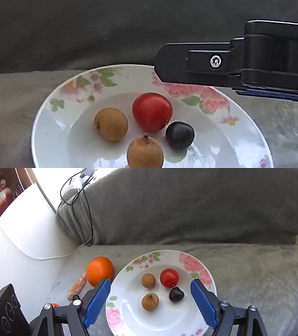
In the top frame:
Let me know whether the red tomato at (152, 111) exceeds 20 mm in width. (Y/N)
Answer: Y
